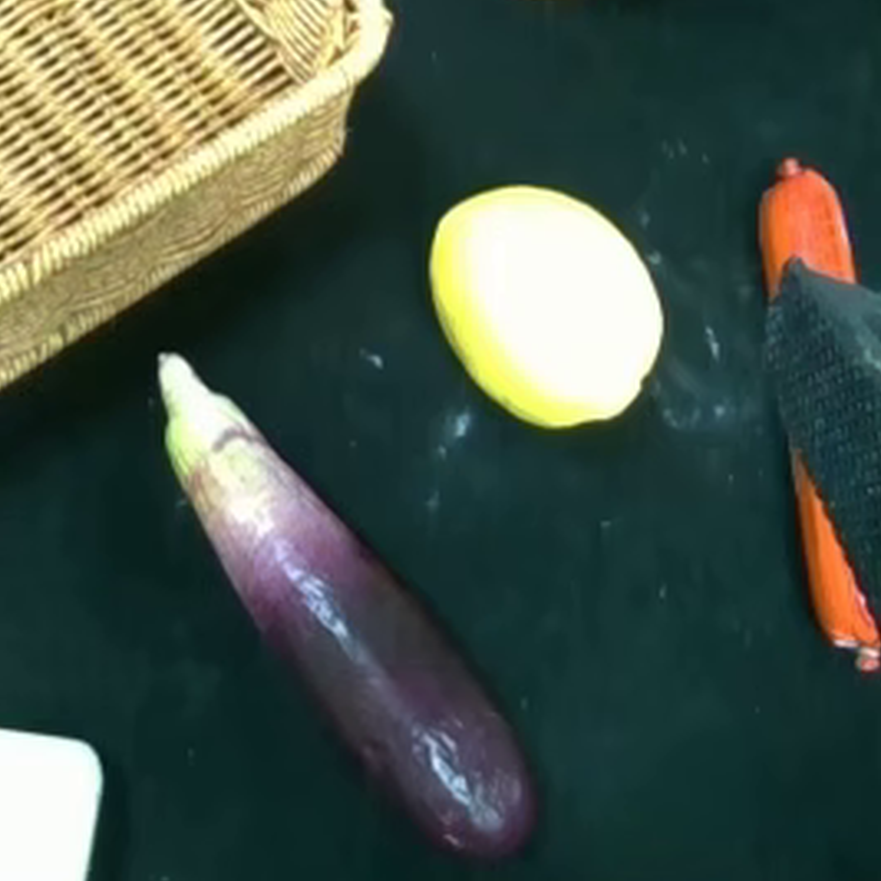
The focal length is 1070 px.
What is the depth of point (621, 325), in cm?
32.4
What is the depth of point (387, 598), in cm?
30.2
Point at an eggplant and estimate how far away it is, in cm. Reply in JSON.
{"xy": [341, 618], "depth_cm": 29.6}
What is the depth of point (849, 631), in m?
0.34
